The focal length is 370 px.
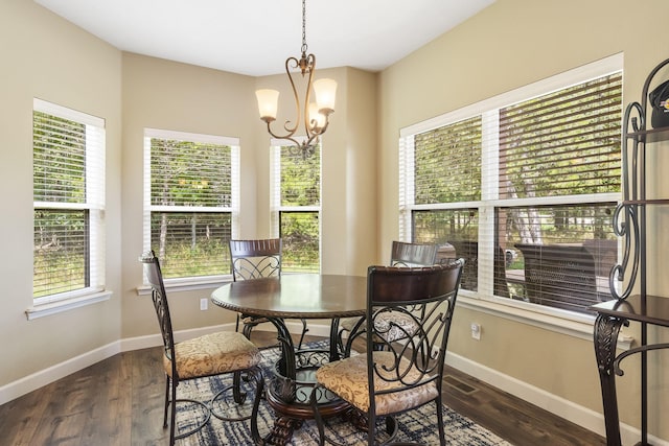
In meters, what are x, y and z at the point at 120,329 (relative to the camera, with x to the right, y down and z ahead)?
(-2.03, 1.01, 3.49)

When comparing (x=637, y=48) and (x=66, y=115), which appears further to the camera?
(x=66, y=115)

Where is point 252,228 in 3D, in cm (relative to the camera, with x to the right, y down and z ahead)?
(-92, 6, 409)

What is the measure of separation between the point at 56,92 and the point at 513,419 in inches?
159

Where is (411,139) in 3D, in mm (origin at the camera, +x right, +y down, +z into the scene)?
(759, -826, 3621)

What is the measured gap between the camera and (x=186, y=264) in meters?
3.80

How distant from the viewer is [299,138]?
4062mm

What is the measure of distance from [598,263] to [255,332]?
129 inches

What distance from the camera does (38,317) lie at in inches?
108

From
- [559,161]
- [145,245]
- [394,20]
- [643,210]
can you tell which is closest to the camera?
[643,210]

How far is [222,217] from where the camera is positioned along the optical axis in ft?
13.1

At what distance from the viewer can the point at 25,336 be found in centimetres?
266

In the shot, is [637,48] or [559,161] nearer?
[637,48]

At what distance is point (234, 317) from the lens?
13.2 feet

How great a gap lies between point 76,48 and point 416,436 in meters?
3.87

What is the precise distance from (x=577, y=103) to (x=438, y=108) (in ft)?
3.87

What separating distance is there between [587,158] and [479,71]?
1092 mm

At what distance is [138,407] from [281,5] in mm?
3013

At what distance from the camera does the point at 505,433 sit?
83.1 inches

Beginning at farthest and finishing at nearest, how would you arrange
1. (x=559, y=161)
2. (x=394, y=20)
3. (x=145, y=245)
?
(x=145, y=245) > (x=394, y=20) > (x=559, y=161)

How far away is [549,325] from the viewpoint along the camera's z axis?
2334 millimetres

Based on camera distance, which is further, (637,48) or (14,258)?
(14,258)

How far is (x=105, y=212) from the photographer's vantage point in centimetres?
333
